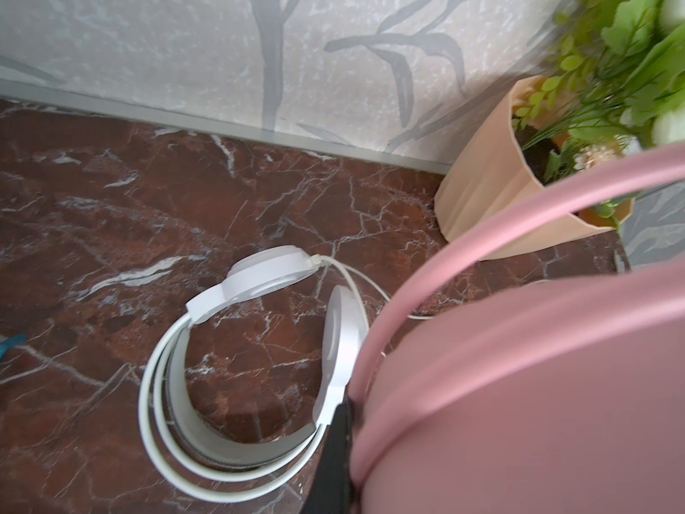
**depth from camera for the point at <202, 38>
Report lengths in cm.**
33.2 centimeters

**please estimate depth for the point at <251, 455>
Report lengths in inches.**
11.0 inches

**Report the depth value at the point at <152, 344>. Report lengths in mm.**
312 millimeters

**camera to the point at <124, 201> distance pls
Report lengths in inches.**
13.7 inches

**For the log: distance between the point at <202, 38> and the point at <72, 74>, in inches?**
6.9 inches

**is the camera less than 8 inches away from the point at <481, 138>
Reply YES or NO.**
NO

